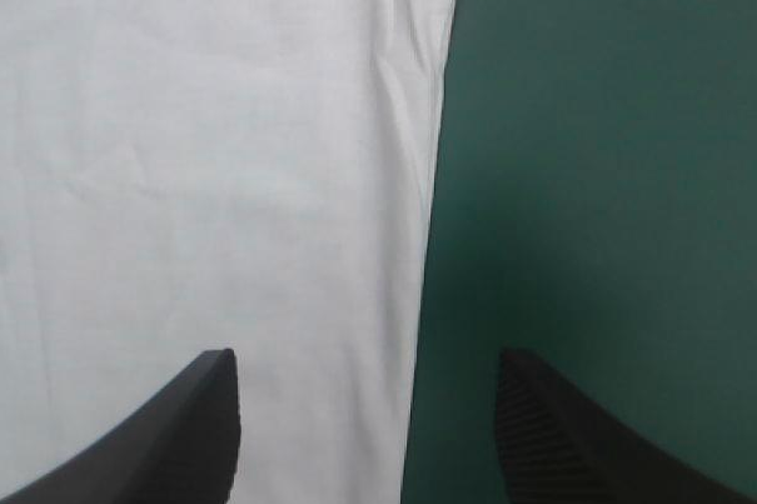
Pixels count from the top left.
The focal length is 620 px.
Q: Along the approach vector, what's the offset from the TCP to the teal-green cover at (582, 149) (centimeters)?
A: roughly 8.9 centimeters
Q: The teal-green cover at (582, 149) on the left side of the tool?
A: no
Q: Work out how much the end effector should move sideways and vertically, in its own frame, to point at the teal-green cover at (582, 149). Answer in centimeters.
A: right by 7.0 centimeters, then up by 2.8 centimeters
